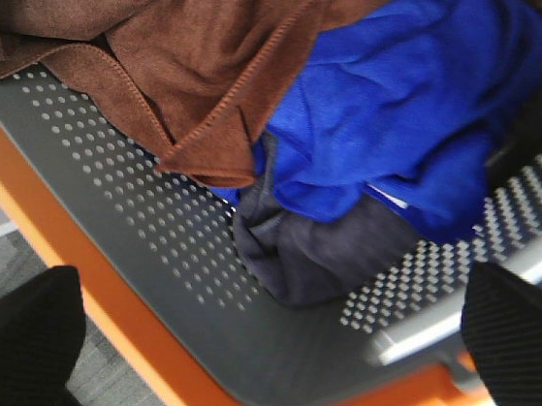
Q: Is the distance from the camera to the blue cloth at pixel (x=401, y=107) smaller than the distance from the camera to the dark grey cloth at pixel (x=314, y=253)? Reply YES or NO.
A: YES
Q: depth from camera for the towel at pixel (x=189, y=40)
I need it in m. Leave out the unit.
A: 0.295
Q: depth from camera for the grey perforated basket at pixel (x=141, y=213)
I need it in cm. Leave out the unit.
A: 29.8
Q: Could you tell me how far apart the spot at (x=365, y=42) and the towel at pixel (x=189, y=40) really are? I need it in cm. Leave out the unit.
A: 10.9
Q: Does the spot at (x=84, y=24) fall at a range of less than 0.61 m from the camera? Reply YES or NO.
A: YES
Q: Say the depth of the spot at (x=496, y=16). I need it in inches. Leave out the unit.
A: 9.9
